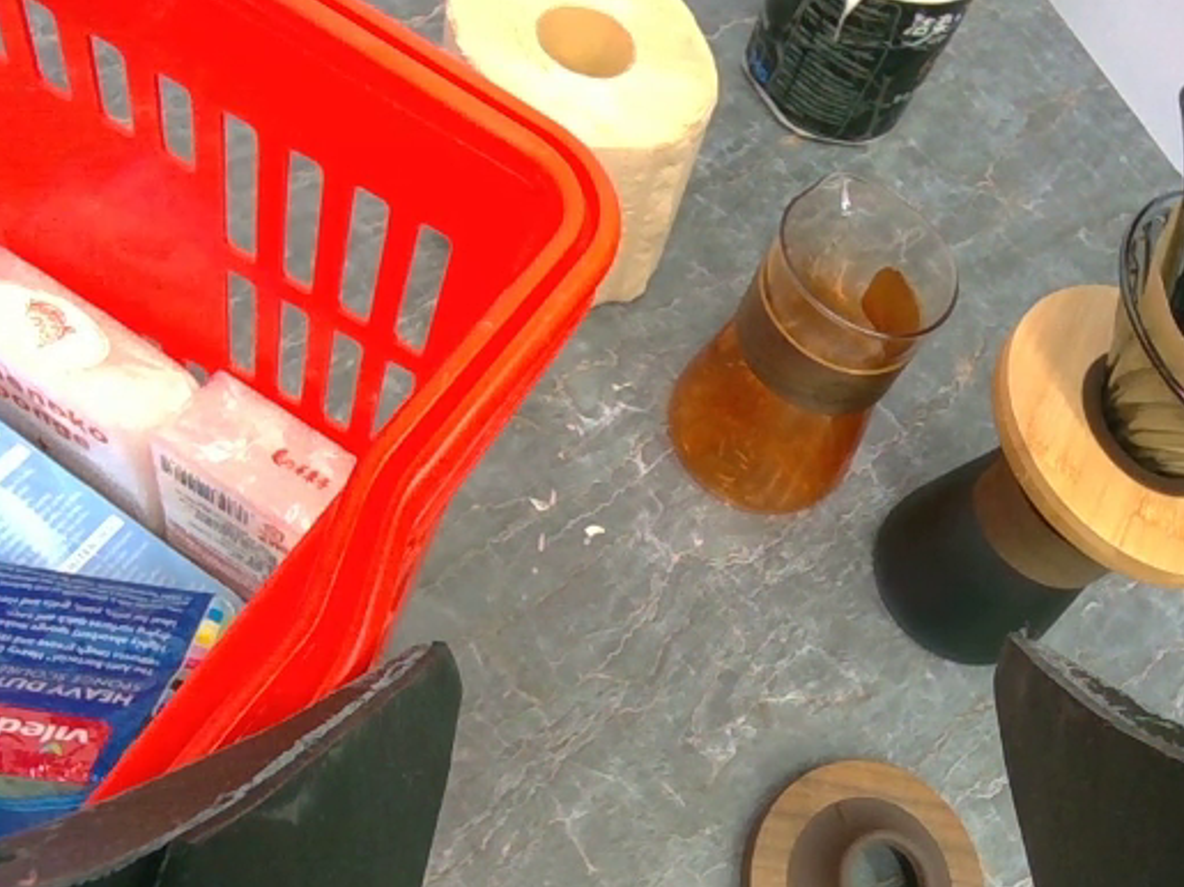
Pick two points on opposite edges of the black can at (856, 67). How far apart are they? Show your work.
Actual size ≈ 10.5 cm
Edge pixels: (746, 67), (932, 67)
Apparent size = 932 - 746 = 186 px
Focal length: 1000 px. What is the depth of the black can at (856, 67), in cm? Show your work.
Depth = focal length × actual size / apparent size = 1000 × 10.5 / 186 = 56.5 cm
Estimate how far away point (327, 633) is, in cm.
13.9
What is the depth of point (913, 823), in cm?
40.0
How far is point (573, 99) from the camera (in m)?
0.380
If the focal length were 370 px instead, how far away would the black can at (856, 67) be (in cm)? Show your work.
Depth = focal length × actual size / apparent size = 370 × 10.5 / 186 = 20.9 cm
